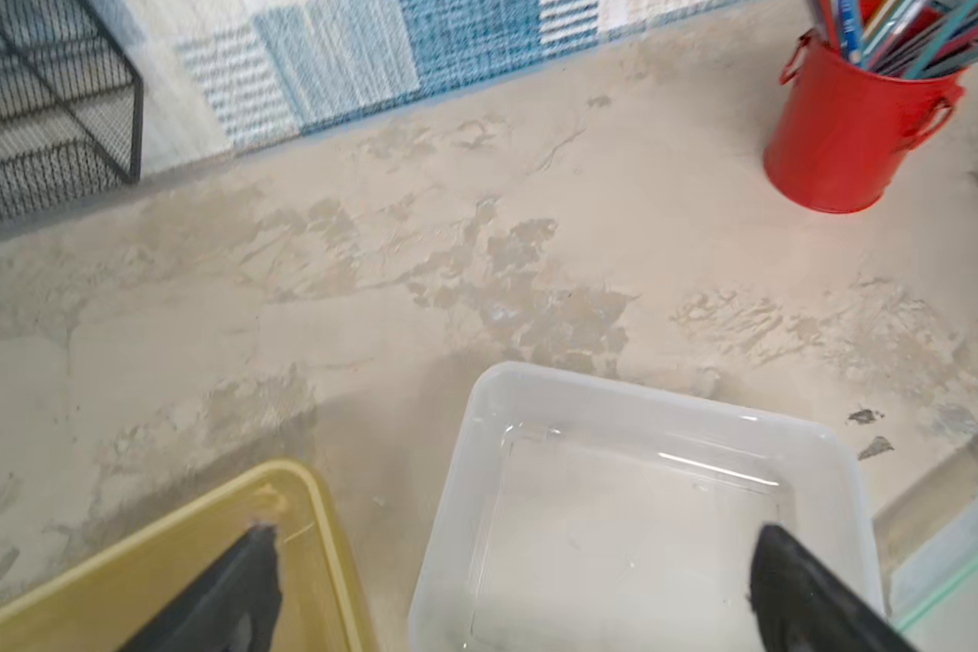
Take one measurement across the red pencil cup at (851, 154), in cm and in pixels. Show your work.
Physical size ≈ 10.6 cm
Endpoints: (836, 212), (874, 74)
Size in the image = √((874 - 836)² + (212 - 74)²) = 143 px
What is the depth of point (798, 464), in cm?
28.7
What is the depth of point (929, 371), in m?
0.326
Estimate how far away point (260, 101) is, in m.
0.496
